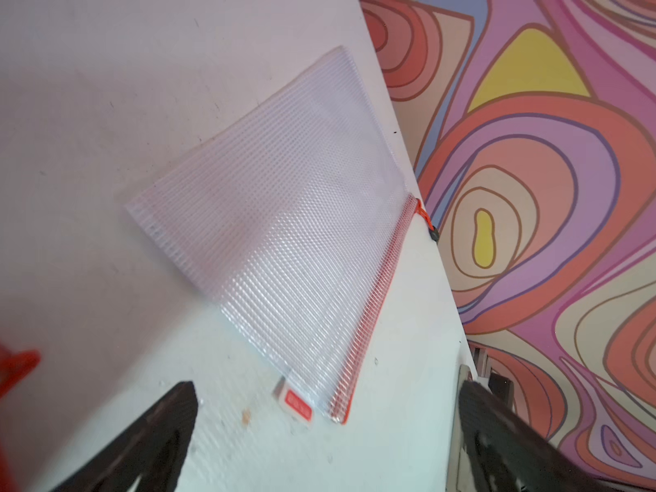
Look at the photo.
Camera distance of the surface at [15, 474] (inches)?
It's roughly 3.3 in from the lens.
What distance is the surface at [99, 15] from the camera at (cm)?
I'd say 11.5 cm.
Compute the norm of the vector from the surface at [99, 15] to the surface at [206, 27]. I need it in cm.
Estimated: 5.4 cm.
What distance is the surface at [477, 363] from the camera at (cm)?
Approximately 50.0 cm.
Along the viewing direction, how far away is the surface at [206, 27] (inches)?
The surface at [206, 27] sits about 6.1 in away.
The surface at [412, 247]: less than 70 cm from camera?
yes
